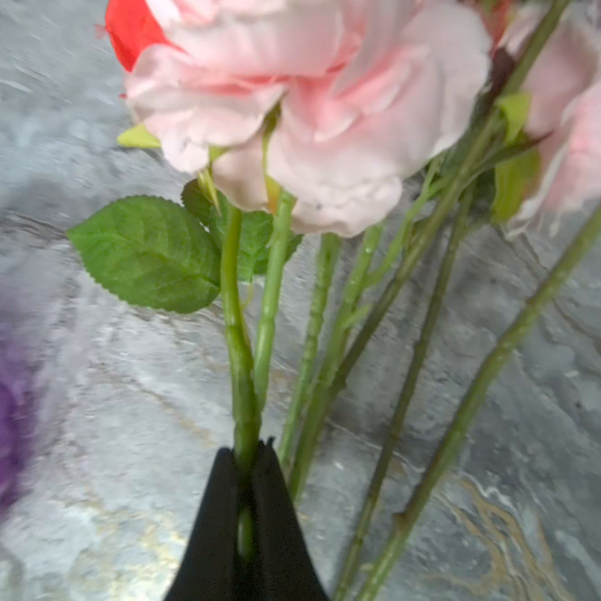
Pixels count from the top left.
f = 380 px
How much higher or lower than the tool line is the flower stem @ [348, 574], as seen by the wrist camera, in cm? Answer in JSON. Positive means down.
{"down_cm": 8.5}
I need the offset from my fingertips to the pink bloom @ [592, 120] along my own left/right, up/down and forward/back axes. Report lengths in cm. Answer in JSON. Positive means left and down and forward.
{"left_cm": -9.9, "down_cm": -7.2, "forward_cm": 5.3}
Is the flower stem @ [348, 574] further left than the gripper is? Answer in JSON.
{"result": false}
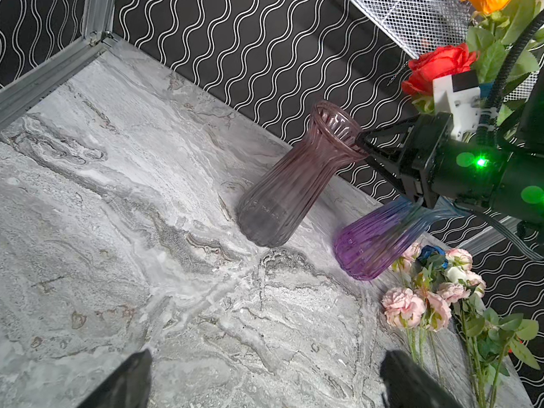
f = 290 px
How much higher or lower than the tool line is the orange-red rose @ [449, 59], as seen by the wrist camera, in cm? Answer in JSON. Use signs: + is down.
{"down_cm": -8.3}
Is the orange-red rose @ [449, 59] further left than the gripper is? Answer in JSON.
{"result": false}
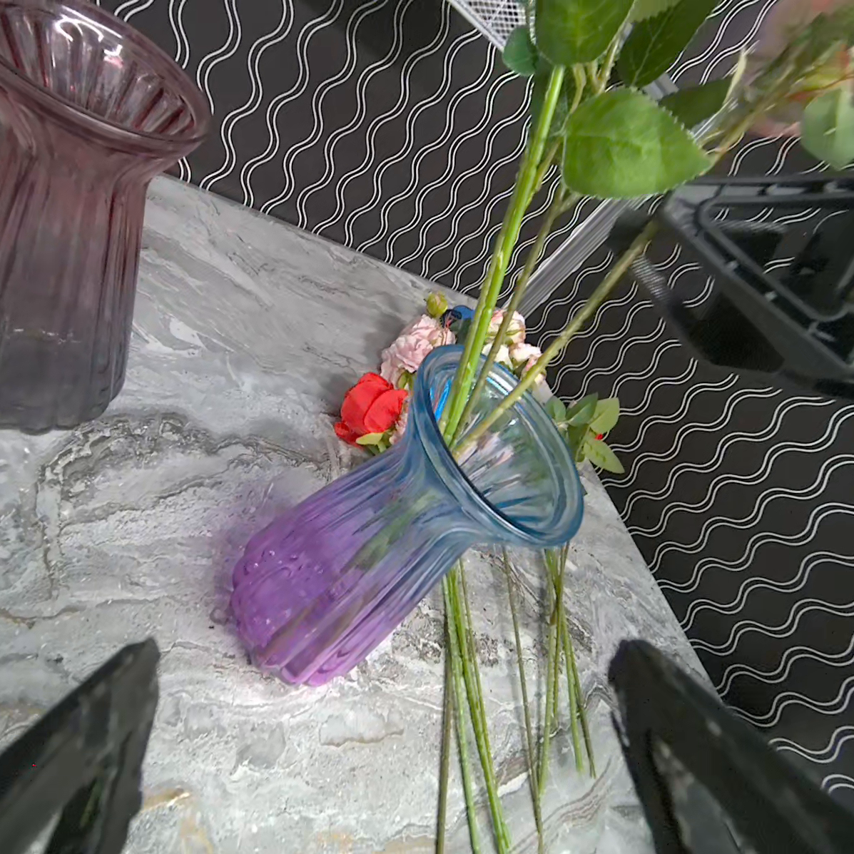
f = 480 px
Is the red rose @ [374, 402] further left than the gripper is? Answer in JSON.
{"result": true}
